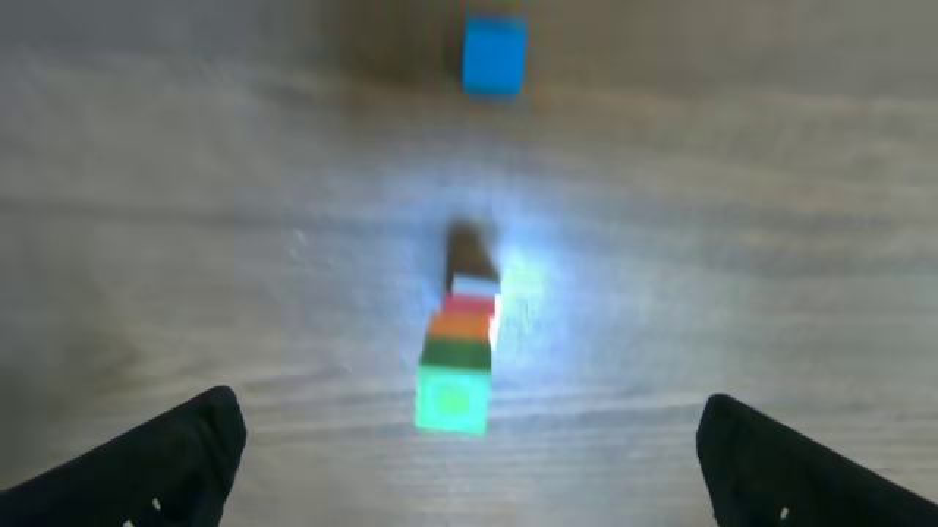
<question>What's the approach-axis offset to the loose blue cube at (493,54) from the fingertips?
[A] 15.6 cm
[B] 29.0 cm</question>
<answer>[A]</answer>
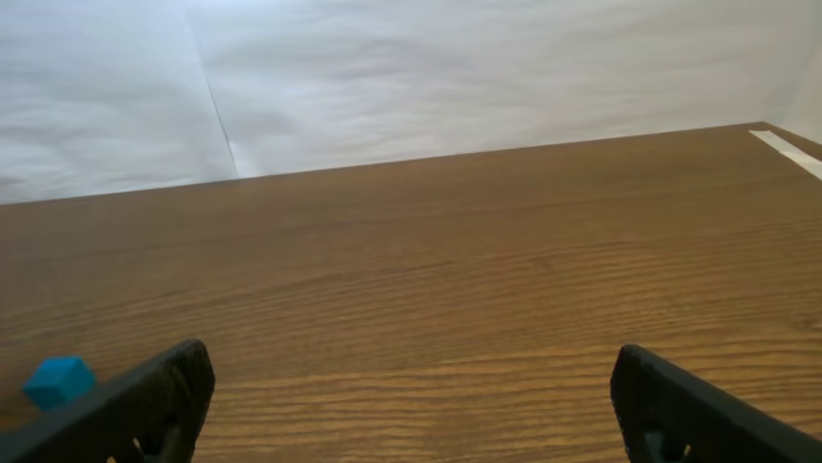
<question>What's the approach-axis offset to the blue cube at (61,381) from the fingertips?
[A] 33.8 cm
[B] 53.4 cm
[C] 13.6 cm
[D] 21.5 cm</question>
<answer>[C]</answer>
